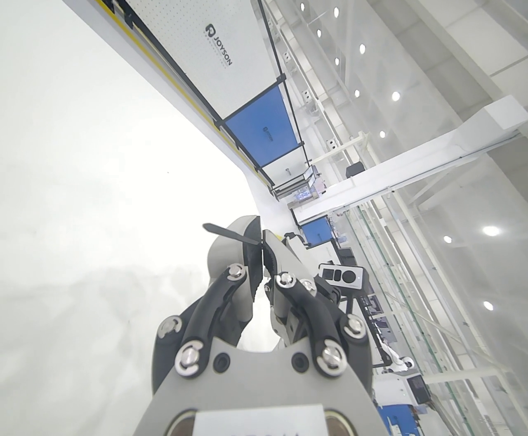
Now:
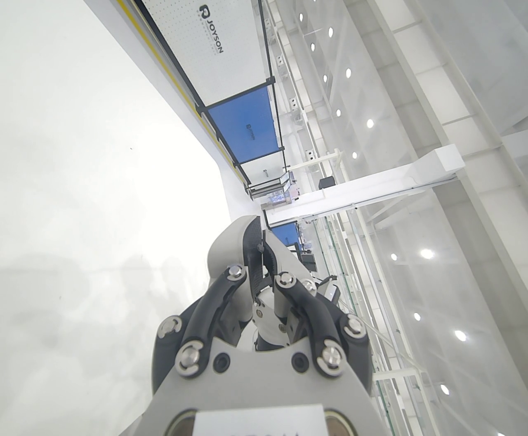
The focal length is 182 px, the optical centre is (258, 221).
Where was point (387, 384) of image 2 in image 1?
[460, 385]
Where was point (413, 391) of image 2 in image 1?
[498, 394]
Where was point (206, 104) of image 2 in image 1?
[223, 117]
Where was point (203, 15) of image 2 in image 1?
[210, 34]
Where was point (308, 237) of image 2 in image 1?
[342, 230]
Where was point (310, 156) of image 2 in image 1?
[332, 145]
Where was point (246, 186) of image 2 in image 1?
[270, 187]
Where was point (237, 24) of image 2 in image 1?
[242, 33]
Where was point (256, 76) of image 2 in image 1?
[266, 77]
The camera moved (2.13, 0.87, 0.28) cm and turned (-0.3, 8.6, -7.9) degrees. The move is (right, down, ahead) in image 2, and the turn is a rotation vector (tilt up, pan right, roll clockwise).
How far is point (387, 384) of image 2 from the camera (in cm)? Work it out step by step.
Same point in image 1: (460, 385)
Lens distortion: small
Corrected for the turn = (460, 385) rotated by (0.3, -8.6, 7.9) degrees = (387, 384)
Parallax in x = 387 − 387 = 0 px, too small to triangulate
Depth ≈ 418.2 cm
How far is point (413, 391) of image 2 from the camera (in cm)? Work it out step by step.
Same point in image 1: (498, 394)
Lens distortion: small
Corrected for the turn = (498, 394) rotated by (0.3, -8.6, 7.9) degrees = (414, 391)
Parallax in x = 414 − 413 = 1 px, too small to triangulate
Depth ≈ 392.1 cm
